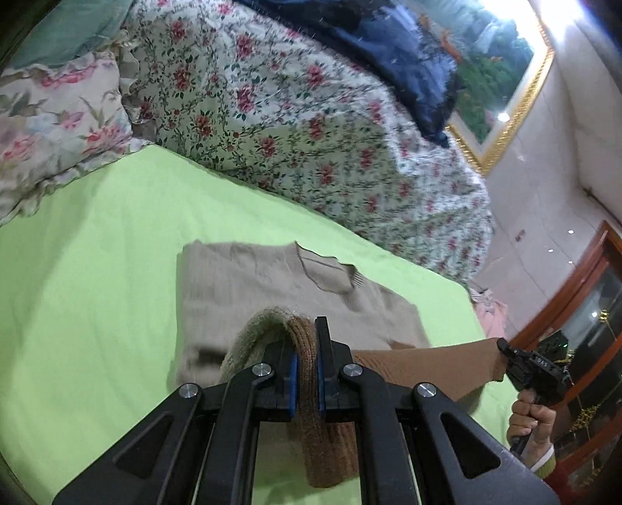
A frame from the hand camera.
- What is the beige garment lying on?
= A light green bed sheet
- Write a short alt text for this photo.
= Black gripper jaws hold part of a brown and beige garment over a light green bed, with floral bedding behind it.
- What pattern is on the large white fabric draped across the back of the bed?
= It has a pattern of red and pink flowers with green leaves.
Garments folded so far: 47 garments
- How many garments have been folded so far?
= So far, 47 garments have been folded.
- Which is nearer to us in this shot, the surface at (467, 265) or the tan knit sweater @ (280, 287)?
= tan knit sweater @ (280, 287)
